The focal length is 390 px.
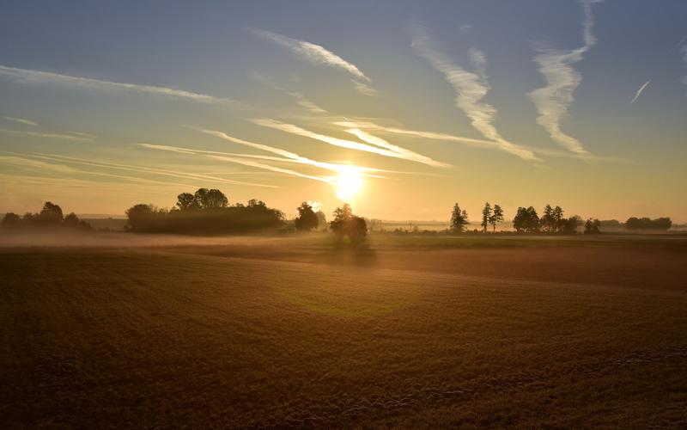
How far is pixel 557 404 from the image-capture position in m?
12.7

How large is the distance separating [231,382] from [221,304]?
1335 centimetres

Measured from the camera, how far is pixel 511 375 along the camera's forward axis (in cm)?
1504

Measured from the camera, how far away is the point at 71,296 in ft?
93.7

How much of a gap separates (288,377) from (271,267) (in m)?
34.5

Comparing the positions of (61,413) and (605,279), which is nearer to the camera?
(61,413)

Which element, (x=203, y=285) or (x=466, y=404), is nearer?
(x=466, y=404)

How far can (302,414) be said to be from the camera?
39.9ft

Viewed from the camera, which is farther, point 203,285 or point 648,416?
point 203,285

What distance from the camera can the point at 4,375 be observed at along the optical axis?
1444 centimetres

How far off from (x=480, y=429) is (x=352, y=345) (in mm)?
8211

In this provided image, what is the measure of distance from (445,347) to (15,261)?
53.8 m

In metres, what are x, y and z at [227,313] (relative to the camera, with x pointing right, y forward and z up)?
(-7.26, 24.36, -6.14)

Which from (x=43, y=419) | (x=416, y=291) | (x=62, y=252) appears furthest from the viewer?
(x=62, y=252)

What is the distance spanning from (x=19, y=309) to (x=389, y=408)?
24.8 meters

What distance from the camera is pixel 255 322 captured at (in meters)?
22.2

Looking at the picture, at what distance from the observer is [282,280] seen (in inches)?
1479

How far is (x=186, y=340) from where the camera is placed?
748 inches

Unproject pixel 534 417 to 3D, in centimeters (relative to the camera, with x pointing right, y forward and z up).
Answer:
(580, 1185, -614)

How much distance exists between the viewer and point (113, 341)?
18516 mm

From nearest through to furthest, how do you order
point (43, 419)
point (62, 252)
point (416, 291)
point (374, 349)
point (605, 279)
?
1. point (43, 419)
2. point (374, 349)
3. point (416, 291)
4. point (605, 279)
5. point (62, 252)

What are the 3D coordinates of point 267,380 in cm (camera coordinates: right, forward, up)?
(-283, 1455, -616)

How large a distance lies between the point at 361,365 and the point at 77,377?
35.2ft
